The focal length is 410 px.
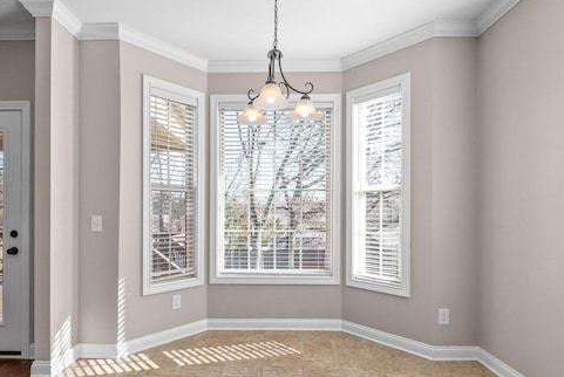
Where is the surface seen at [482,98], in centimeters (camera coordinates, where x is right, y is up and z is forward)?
(164, 73, 341)

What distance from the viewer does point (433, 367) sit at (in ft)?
10.6

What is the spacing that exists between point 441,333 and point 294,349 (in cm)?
127

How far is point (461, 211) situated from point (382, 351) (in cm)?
140

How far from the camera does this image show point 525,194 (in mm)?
2834

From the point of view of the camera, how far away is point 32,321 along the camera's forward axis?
3.39 metres

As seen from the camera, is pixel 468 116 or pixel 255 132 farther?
pixel 255 132

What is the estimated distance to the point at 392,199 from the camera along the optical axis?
12.5ft

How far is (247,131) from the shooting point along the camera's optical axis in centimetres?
425

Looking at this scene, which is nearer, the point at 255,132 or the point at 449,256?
the point at 449,256

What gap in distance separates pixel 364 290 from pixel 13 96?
11.9 feet

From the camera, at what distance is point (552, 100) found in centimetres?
259

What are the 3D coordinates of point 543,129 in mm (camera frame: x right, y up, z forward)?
(1685, 378, 2676)

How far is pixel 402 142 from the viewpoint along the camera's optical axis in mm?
3671

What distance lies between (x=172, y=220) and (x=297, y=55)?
6.70 feet

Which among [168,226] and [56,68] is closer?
[56,68]

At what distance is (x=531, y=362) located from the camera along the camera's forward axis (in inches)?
107

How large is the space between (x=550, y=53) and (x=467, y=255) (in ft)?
5.36

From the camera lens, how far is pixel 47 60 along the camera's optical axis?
10.2 feet

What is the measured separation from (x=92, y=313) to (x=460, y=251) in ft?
10.4

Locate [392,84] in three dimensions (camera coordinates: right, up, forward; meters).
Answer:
(1.00, 0.94, 3.78)
